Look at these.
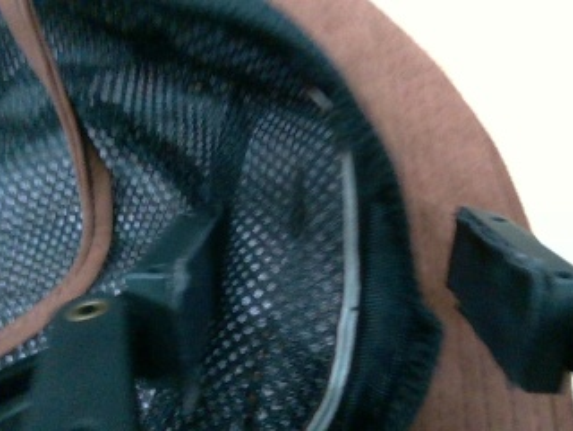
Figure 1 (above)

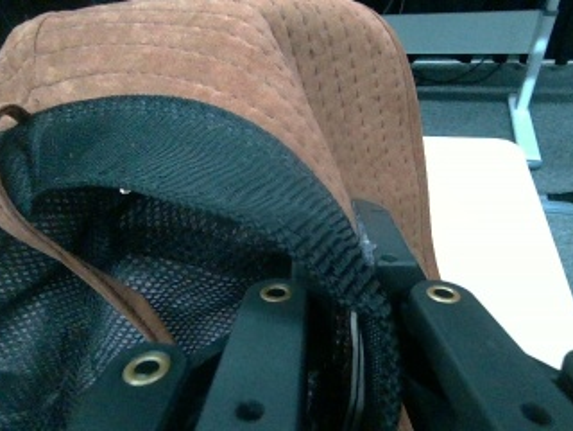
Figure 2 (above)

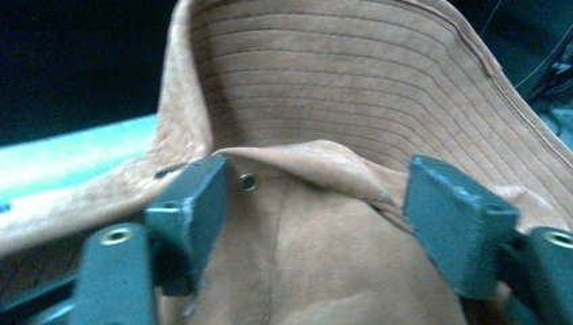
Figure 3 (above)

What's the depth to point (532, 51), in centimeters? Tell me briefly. Close to 114.7 cm.
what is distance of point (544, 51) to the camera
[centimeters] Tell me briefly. 112.1 cm.
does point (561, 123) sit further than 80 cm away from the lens Yes.
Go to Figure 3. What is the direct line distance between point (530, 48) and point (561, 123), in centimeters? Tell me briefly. Around 55.9 cm, point to point.
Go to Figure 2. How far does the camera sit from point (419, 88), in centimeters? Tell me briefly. Somewhere near 181.6 cm.
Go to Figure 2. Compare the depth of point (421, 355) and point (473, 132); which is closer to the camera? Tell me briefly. Point (421, 355), it seems.
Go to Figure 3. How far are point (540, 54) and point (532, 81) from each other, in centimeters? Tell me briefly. 11.3 cm or so.
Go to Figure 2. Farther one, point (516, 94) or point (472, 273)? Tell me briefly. Point (516, 94), it's more distant.
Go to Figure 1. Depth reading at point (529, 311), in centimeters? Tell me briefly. Somewhere near 6.4 cm.
